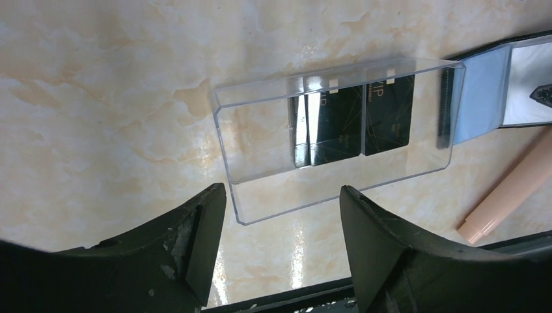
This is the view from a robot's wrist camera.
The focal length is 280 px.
### Report the depth difference of pixel (460, 184) with respect to pixel (74, 226). Measure in centimetres. Roughly is fine.
approx. 13 centimetres

### Give me the depth of pixel (263, 217). Measure in centimetres. Roughly is fine.
approx. 30 centimetres

### distance camera pixel (57, 64)
Measure in centimetres. Roughly is fine.
approx. 19 centimetres

### What's the distance to pixel (100, 175) from the camera position? Measure in centimetres. Roughly is fine.
approx. 23 centimetres

